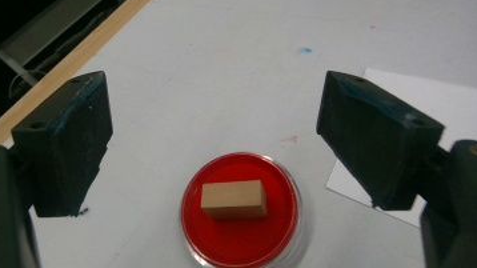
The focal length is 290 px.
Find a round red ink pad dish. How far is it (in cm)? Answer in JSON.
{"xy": [249, 243], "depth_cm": 16.8}
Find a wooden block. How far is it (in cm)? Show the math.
Location: (233, 199)
Edges: (201, 202), (265, 198)
Size in pixels = √((265 − 201)² + (202 − 198)²) = 64 px
Real size ≈ 3.7 cm
Depth = focal length × real size / size in pixels = 290 × 3.7 / 64 = 16.8 cm
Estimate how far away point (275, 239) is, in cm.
16.5
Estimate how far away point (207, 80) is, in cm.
28.8
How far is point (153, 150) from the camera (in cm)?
25.7
